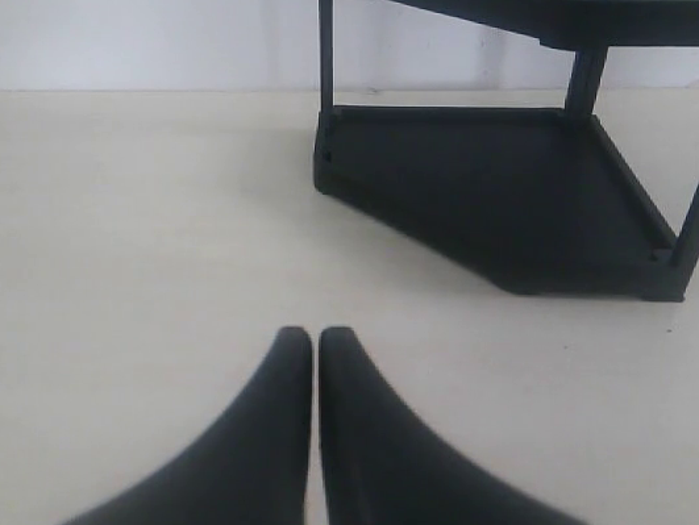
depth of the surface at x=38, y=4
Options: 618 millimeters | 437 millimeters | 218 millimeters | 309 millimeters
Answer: 618 millimeters
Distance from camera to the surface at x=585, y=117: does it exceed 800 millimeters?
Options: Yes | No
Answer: No
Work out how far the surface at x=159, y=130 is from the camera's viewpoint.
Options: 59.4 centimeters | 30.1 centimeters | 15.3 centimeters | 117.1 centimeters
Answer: 59.4 centimeters
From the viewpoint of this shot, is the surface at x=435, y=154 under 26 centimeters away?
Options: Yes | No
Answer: No
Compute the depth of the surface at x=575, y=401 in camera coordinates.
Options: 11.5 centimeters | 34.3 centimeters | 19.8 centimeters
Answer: 34.3 centimeters
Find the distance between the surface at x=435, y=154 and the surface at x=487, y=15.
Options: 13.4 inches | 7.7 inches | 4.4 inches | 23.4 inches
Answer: 7.7 inches
